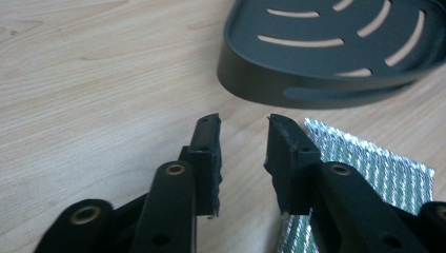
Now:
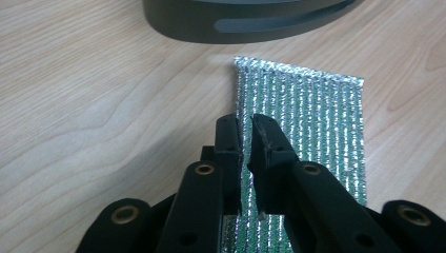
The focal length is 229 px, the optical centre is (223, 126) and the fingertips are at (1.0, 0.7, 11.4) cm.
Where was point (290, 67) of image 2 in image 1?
[357, 140]
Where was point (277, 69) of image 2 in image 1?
[344, 138]
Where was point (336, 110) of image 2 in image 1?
[403, 193]
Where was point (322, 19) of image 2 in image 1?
[377, 97]
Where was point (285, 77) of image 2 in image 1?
[353, 148]
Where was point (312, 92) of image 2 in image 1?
[379, 168]
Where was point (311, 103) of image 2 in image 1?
[378, 180]
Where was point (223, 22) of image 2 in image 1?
[291, 90]
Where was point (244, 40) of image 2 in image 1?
[305, 106]
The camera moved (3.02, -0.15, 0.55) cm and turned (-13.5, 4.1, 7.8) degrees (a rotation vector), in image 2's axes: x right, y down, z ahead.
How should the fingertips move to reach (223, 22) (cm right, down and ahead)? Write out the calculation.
Match in image 1: (291, 90)
Lens distortion: small
With the camera's turn undone = (291, 90) rotated by (13.5, -4.1, -7.8) degrees = (268, 24)
Shift in x = 268 − 223 = 45 px
Pixels from centre = 268 − 223 = 45 px
Depth = (focal length × move right − pixels from centre × move ahead) / shift = (229 × 3.02 − 45 × 0.55) / 45 = (691.58 − 24.75) / 45 = 666.83 / 45 = 14.8 cm
Right of the camera = (x − centre x) × depth / focal length = (223 − 223) × 14.8 / 229 = 0.0 cm
Down from the camera = (y − centre y) × depth / focal length = (22 − 126) × 14.8 / 229 = -6.7 cm
Offset = (right, down, depth) − fingertips = (0.0, -6.7, 14.8) − (1.0, 0.7, 11.4) = (-1.0, -7.4, 3.4) cm
Between the fingers? no
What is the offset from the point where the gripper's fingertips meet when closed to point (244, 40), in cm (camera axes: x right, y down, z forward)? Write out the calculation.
Match in image 1: (305, 106)
Lens distortion: small
With the camera's turn undone = (305, 106) rotated by (13.5, -4.1, -7.8) degrees = (284, 40)
Shift in x = 284 − 244 = 40 px
Pixels from centre = 284 − 223 = 61 px
Depth = (focal length × move right − pixels from centre × move ahead) / shift = (229 × 3.02 − 61 × 0.55) / 40 = (691.58 − 33.55) / 40 = 658.03 / 40 = 16.5 cm
Right of the camera = (x − centre x) × depth / focal length = (244 − 223) × 16.5 / 229 = 1.5 cm
Down from the camera = (y − centre y) × depth / focal length = (40 − 126) × 16.5 / 229 = -6.2 cm
Offset = (right, down, depth) − fingertips = (1.5, -6.2, 16.5) − (1.0, 0.7, 11.4) = (0.5, -6.9, 5.1) cm
Between the fingers? no
